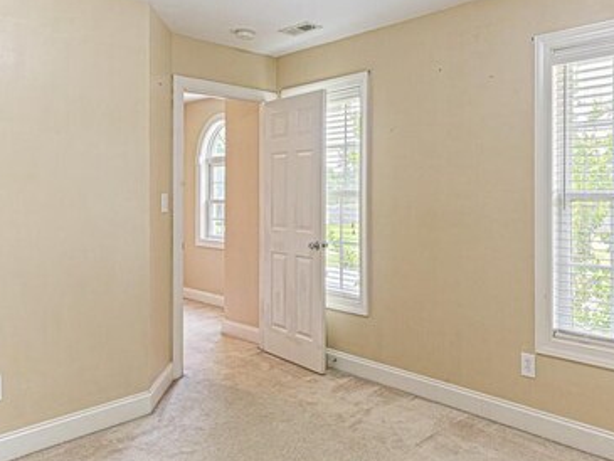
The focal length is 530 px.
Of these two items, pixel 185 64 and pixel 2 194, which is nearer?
pixel 2 194

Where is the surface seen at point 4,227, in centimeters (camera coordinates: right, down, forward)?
(-148, -2, 274)

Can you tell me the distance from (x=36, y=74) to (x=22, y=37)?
0.60 feet

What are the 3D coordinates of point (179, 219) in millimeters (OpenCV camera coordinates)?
(-885, -81, 3809)

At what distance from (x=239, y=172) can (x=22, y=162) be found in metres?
2.26

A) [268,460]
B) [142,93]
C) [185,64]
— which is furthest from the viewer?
[185,64]

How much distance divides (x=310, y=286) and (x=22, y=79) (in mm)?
2210

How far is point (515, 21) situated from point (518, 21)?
0.02 m

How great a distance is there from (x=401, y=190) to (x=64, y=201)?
200 cm

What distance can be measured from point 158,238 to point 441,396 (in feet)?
6.72

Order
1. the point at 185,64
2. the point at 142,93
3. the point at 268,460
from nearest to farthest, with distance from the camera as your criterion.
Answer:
the point at 268,460
the point at 142,93
the point at 185,64

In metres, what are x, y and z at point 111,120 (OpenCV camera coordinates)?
(-1.09, -0.63, 3.09)

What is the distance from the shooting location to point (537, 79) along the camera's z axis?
107 inches

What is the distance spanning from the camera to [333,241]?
13.3 feet

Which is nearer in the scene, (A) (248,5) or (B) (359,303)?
(A) (248,5)

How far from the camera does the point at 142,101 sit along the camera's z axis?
3.20m

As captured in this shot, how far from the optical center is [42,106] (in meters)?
2.84

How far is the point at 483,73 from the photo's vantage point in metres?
2.99

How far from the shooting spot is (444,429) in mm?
2919

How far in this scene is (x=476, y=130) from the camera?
304 cm

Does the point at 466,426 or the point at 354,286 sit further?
the point at 354,286

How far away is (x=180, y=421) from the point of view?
3.15 metres

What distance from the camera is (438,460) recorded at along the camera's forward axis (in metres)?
2.59
